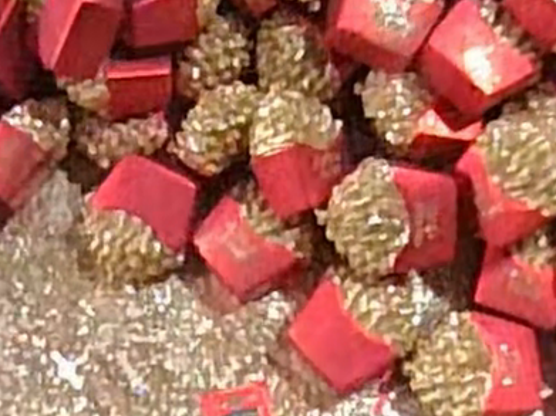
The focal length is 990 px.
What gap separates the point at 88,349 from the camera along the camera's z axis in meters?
0.667

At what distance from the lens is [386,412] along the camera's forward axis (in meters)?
0.661

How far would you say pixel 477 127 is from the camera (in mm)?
677

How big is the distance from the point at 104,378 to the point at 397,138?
0.835 feet

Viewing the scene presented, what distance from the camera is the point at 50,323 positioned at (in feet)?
2.208

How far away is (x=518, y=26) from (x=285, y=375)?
276 mm

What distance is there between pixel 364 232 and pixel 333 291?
49 millimetres

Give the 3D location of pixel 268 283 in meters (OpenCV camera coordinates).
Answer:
(-0.007, 0.051, 0.675)

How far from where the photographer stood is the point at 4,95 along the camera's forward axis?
0.675 metres

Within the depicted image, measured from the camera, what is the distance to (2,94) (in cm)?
67.4

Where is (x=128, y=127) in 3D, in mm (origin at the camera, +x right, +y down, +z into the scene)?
(-104, -57, 690)

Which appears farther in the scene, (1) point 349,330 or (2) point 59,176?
(2) point 59,176

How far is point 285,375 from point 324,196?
0.124m

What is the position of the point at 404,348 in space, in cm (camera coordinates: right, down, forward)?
(8.2, 9.2, 65.6)

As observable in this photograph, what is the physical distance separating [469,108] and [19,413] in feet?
1.175

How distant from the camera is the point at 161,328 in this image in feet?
2.216

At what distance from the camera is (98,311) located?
0.677m

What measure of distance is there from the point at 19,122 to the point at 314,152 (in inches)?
7.74

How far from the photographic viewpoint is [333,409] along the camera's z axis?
0.658 m
